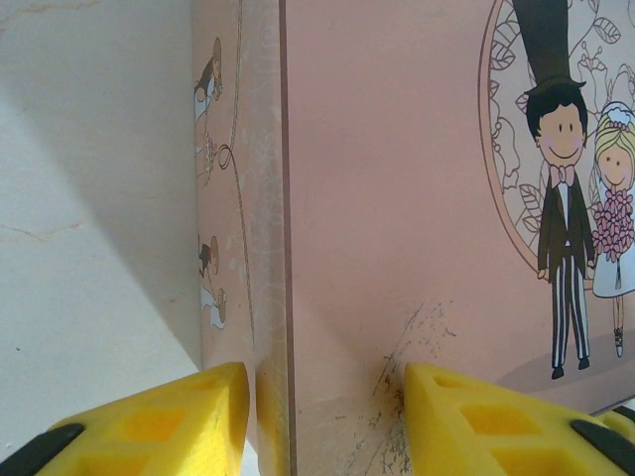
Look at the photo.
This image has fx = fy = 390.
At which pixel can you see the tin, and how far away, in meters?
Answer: (397, 198), 0.10 meters
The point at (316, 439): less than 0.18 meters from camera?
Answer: yep
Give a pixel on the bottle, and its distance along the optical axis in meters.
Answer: no bottle in this image
